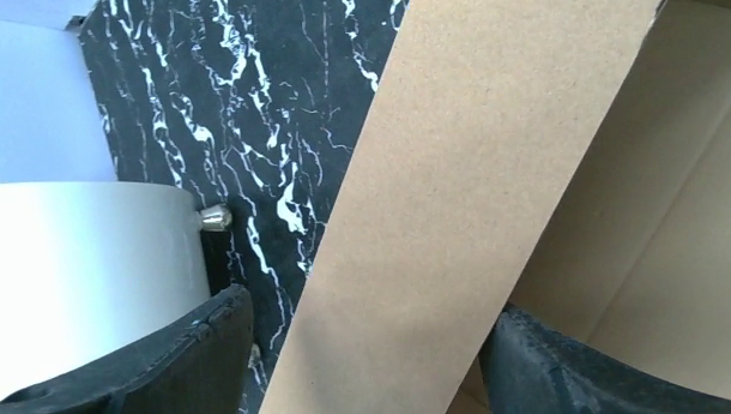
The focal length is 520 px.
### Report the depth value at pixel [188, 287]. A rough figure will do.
roughly 41 centimeters

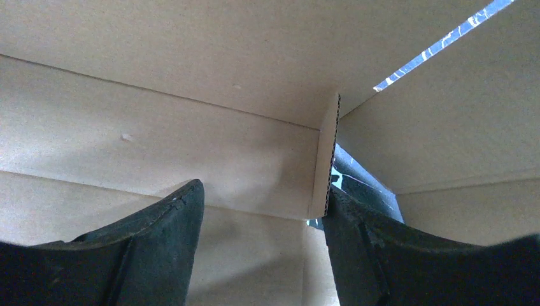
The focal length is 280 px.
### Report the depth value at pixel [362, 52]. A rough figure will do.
roughly 10 centimeters

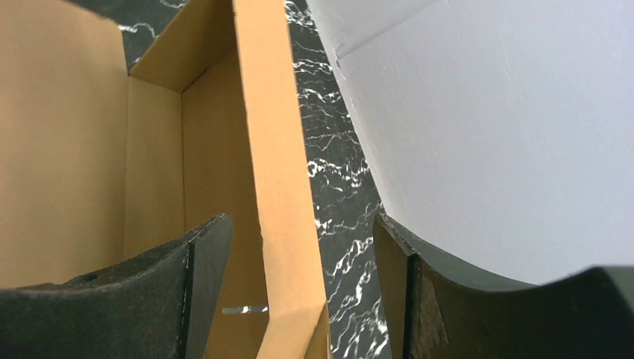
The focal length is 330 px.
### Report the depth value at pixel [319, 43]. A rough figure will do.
roughly 66 centimeters

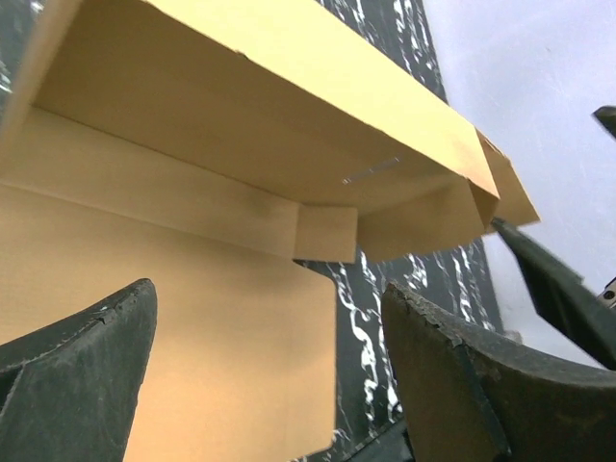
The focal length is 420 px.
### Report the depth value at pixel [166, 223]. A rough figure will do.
roughly 32 centimeters

